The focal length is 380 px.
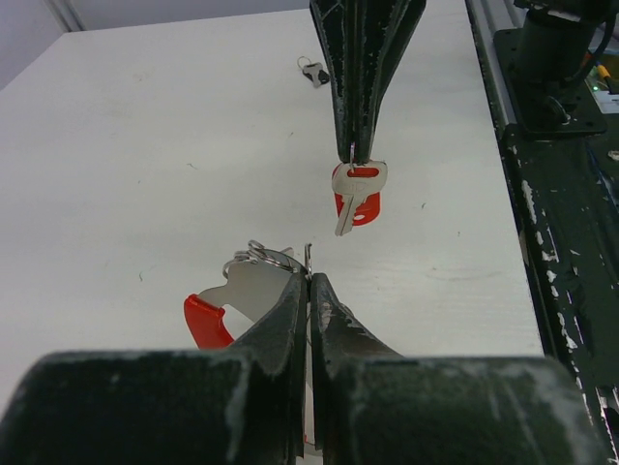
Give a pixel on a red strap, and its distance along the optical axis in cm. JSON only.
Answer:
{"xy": [205, 323], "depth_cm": 18.5}

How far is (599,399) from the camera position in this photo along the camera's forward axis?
21.6 centimetres

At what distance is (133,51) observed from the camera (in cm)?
59.9

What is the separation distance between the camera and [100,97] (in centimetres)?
52.4

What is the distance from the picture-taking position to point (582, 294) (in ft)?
0.83

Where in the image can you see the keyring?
(262,258)

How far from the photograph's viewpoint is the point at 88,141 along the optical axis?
1.505ft

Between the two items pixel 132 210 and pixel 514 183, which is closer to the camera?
pixel 514 183

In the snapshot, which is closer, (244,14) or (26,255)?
(26,255)

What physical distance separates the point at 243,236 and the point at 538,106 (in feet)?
1.02

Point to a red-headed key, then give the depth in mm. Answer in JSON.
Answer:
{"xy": [357, 197], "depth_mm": 173}

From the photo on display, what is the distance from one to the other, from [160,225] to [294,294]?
277 mm

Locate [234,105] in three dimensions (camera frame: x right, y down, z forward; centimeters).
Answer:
(-9.9, -15.5, 46.1)

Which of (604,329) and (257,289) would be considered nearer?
(257,289)

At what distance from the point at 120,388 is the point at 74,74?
2.307 ft

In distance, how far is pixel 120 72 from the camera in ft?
1.84

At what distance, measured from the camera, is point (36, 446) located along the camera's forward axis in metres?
0.03

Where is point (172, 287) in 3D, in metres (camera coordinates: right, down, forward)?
(-0.117, 0.045, 0.309)

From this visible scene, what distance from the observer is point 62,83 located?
0.57 meters

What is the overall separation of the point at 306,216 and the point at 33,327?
0.24 metres
